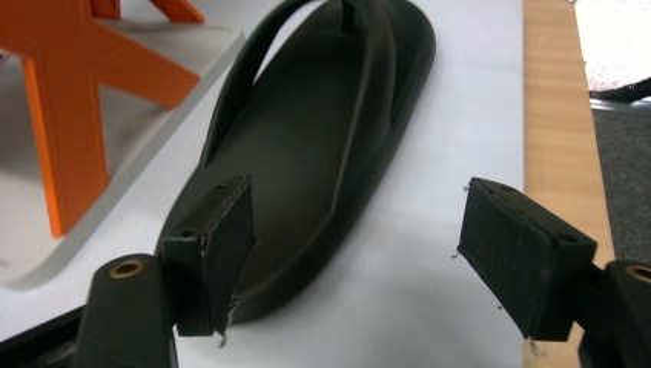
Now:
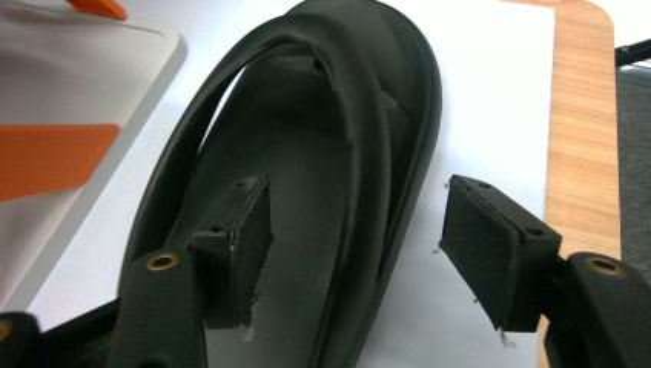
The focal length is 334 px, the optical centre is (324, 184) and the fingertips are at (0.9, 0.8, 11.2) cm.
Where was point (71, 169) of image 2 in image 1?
[168, 92]
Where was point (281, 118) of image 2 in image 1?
[317, 59]
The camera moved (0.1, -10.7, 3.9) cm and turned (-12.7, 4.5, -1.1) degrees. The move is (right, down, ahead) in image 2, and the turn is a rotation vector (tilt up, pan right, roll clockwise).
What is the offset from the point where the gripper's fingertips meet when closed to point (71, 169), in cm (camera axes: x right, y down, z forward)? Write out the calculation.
Match in image 1: (168, 92)
Lens distortion: small
Corrected for the turn = (168, 92) rotated by (12.7, -4.5, 1.1) degrees = (120, -5)
Disparity in y = -5 - 169 = -174 px
Pixels from centre = -5 - 184 = -189 px
Depth = (focal length * move down - pixels from centre * move ahead) / disparity = (334 * (-10.7) - (-189) * 3.9) / (-174) = (-3573.8 - (-737.1)) / (-174) = -2836.7 / (-174) = 16.3 cm
Right of the camera ~ -12.5 cm
Down from the camera ~ -0.8 cm
Offset = (right, down, depth) - fingertips = (-12.5, -0.8, 16.3) - (0.9, 0.8, 11.2) = (-13.4, -1.6, 5.1) cm
Would the fingertips close on that exact spot? no
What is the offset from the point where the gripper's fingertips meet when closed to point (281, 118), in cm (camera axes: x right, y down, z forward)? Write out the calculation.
Match in image 1: (317, 59)
Lens distortion: small
Corrected for the turn = (317, 59) rotated by (12.7, -4.5, 1.1) degrees = (292, -36)
Disparity in y = -36 - 118 = -154 px
Pixels from centre = -36 - 184 = -220 px
Depth = (focal length * move down - pixels from centre * move ahead) / disparity = (334 * (-10.7) - (-220) * 3.9) / (-154) = (-3573.8 - (-858)) / (-154) = -2715.8 / (-154) = 17.6 cm
Right of the camera = (x - centre x) * depth / focal length = (281 - 324) * 17.6 / 334 = -2.3 cm
Down from the camera = (y - centre y) * depth / focal length = (118 - 184) * 17.6 / 334 = -3.5 cm
Offset = (right, down, depth) - fingertips = (-2.3, -3.5, 17.6) - (0.9, 0.8, 11.2) = (-3.2, -4.3, 6.4) cm
Would the fingertips close on that exact spot? no
